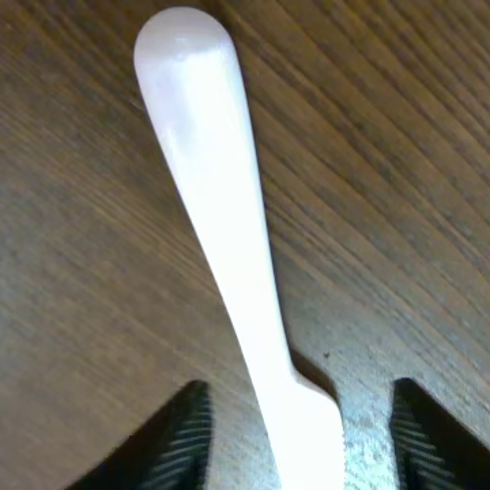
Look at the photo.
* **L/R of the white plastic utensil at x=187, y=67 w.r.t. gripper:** left
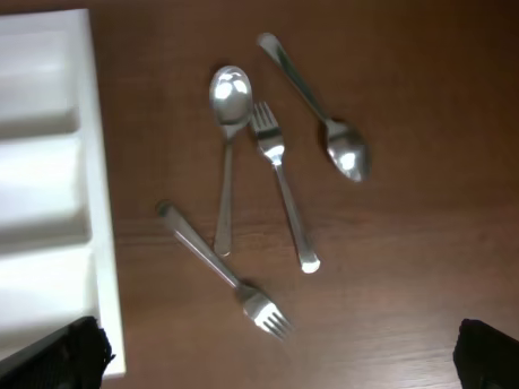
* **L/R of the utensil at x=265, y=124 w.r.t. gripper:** left
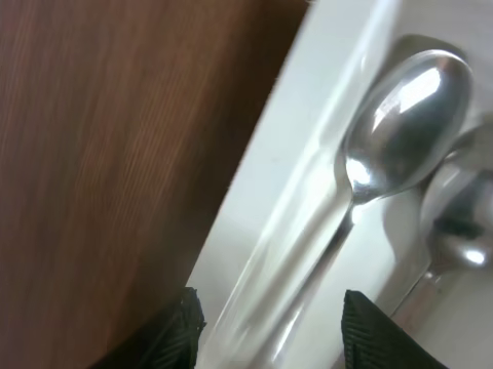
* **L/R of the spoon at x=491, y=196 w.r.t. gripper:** right
